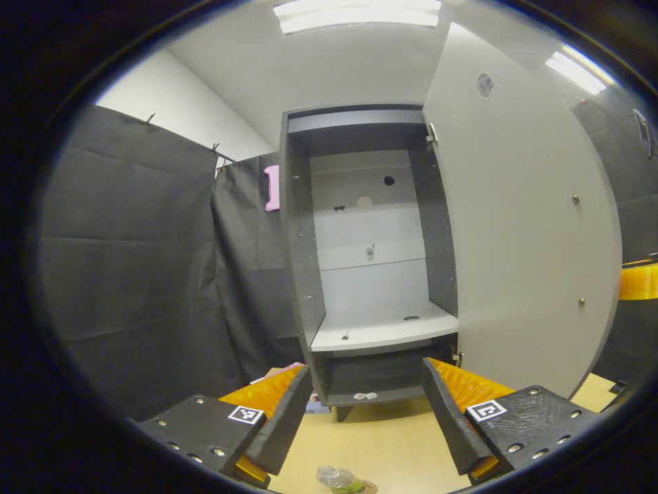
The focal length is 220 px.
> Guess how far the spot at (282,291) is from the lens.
42.9 inches
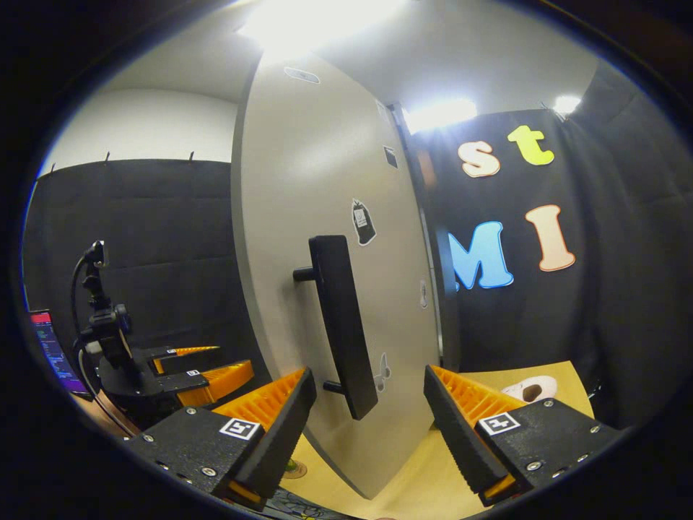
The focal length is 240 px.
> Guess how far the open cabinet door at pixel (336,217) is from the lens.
8.2 inches
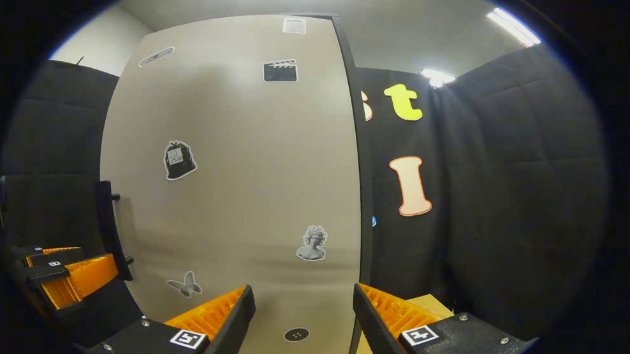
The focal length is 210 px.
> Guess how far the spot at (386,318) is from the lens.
3.2 inches
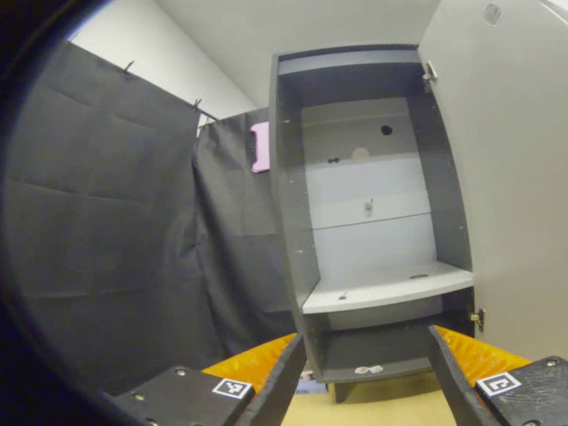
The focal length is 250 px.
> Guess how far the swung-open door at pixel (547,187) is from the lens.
5.9 inches
